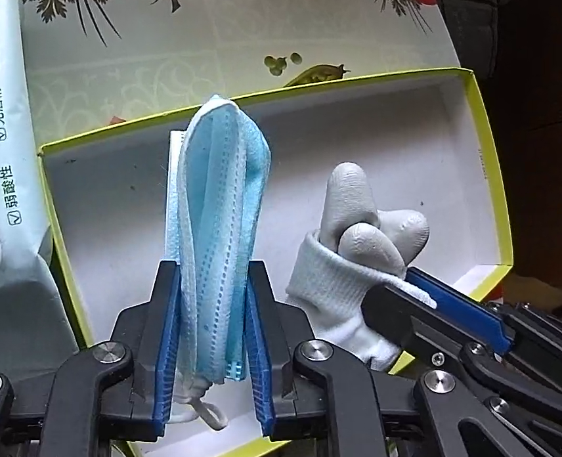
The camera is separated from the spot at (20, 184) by 97 mm.
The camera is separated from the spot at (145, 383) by 75 mm.
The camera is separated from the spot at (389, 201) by 249 mm.
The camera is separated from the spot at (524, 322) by 153 mm.
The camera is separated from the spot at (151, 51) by 176 mm.
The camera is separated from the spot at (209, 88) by 191 mm.
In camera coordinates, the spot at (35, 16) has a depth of 144 mm.
